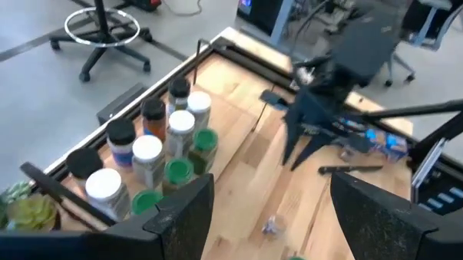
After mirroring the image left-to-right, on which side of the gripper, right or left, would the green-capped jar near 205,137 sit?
Right.

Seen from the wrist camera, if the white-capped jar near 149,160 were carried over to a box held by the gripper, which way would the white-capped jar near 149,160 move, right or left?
Right.

